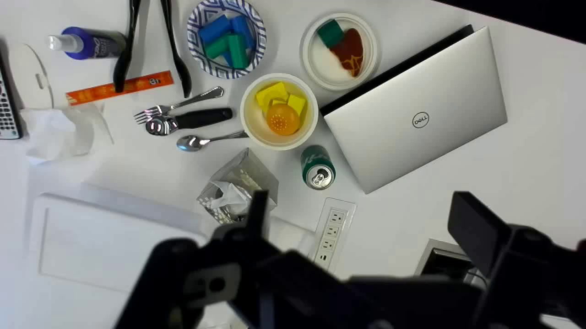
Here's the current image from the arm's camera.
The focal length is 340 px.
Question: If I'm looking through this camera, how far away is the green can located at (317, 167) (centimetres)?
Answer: 63.2 cm.

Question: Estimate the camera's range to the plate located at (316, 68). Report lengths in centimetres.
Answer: 68.6 cm.

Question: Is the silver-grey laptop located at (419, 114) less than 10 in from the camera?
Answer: No.

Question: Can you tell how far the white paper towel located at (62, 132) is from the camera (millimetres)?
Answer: 701 mm.

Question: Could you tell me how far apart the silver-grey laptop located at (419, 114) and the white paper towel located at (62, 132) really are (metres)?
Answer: 0.738 m.

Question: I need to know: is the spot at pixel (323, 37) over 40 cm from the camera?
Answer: Yes.

